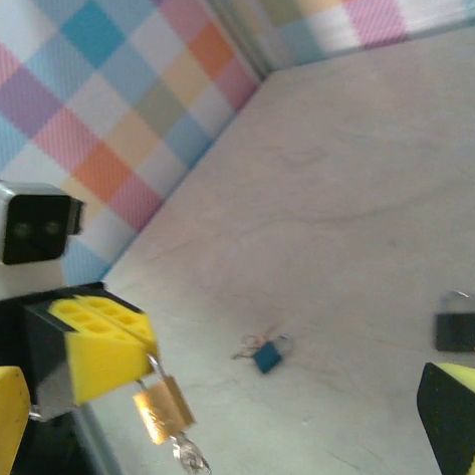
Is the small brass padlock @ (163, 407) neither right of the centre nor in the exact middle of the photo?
Yes

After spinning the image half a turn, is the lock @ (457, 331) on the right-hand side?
No

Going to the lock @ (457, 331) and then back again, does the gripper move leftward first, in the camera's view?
No

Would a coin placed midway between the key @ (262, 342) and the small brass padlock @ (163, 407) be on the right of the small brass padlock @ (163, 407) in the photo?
Yes

